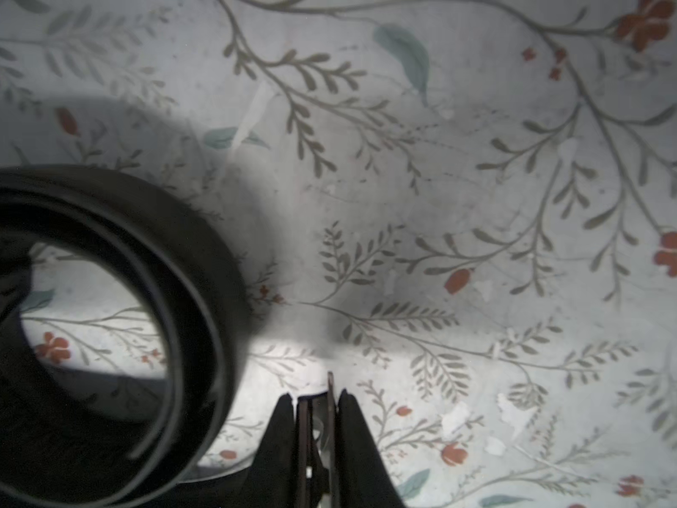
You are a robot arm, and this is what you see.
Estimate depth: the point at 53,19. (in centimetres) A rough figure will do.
approx. 9 cm
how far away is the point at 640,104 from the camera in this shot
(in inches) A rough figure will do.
approx. 4 in
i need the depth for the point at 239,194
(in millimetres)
approx. 108 mm
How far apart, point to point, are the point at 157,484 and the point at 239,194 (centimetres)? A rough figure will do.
approx. 11 cm
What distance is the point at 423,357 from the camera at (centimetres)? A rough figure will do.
approx. 13 cm
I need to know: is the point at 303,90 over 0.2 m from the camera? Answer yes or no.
no
